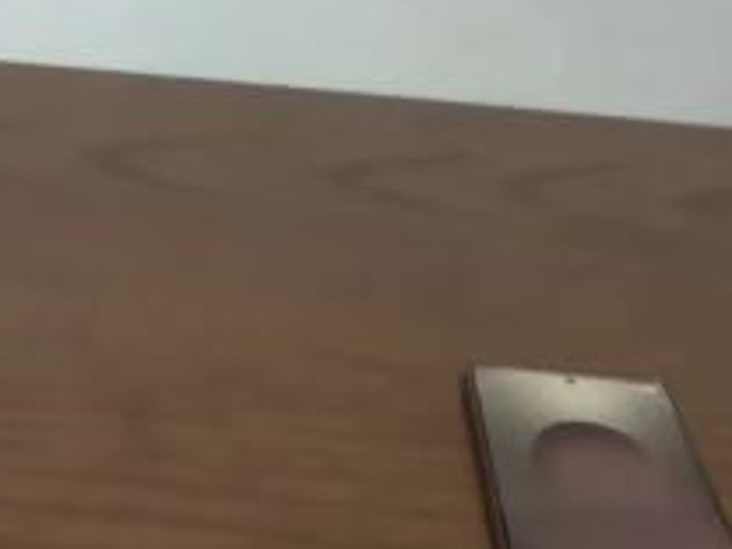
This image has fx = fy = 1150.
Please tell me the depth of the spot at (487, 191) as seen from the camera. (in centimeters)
56.8cm.
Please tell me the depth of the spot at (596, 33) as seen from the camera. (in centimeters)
64.9cm.
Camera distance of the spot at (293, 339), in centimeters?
42.8cm.
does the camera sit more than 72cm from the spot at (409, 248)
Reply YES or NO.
NO.
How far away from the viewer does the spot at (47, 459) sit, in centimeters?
34.6cm.
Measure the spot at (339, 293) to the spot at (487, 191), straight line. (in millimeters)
136mm.
